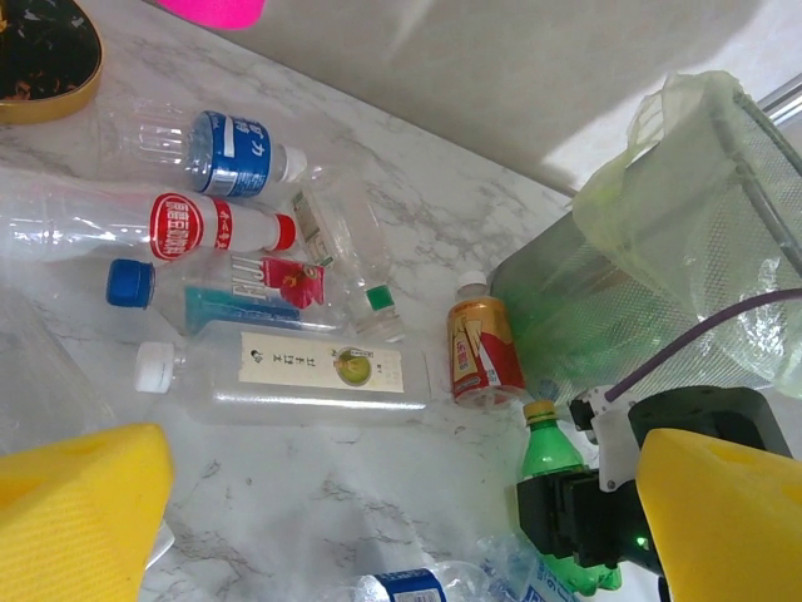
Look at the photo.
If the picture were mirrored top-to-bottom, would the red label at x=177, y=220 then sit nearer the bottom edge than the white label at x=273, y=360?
Yes
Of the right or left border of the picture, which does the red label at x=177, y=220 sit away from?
Right
